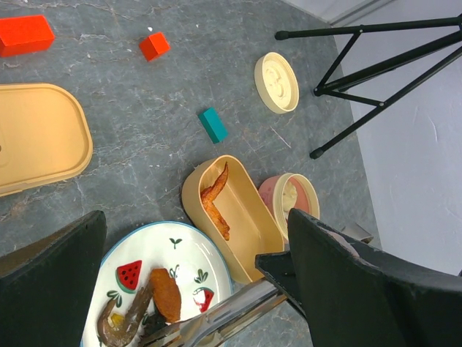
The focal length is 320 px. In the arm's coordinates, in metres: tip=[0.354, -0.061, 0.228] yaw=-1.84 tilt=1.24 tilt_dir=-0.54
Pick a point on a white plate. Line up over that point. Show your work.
White plate: at (167, 244)
Spot straight below the gripper: (62, 241)
Offset right in the picture ≈ 0.123 m
Offset up in the picture ≈ 0.000 m
Picture right, in the arm's axes = (cos(yaw), sin(yaw)) = (cos(-1.84), sin(-1.84)) = (-0.266, -0.964)
Picture up, in the arm's axes = (-sin(yaw), cos(yaw)) = (0.964, -0.266)
Move = offset right * picture right + offset up * picture up = 0.123 * (-0.266, -0.964) + 0.000 * (0.964, -0.266) = (-0.033, -0.119) m
Goal = tip + move = (0.354, -0.061) + (-0.033, -0.119) = (0.321, -0.180) m
Distance to move = sqrt((-0.033)^2 + (-0.119)^2) = 0.123 m
Lined up before the move (within 0.02 m)? 0.123 >= 0.02, so no
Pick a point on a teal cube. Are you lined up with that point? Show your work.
Teal cube: at (210, 120)
Spot straight below the gripper: (62, 241)
Offset right in the picture ≈ 0.190 m
Offset up in the picture ≈ 0.181 m
Picture right, in the arm's axes = (cos(yaw), sin(yaw)) = (cos(-1.84), sin(-1.84)) = (-0.266, -0.964)
Picture up, in the arm's axes = (-sin(yaw), cos(yaw)) = (0.964, -0.266)
Move = offset right * picture right + offset up * picture up = 0.190 * (-0.266, -0.964) + 0.181 * (0.964, -0.266) = (0.124, -0.231) m
Goal = tip + move = (0.354, -0.061) + (0.124, -0.231) = (0.478, -0.292) m
Distance to move = sqrt(0.124^2 + (-0.231)^2) = 0.262 m
Lined up (within 0.02 m)? 0.262 >= 0.02, so no
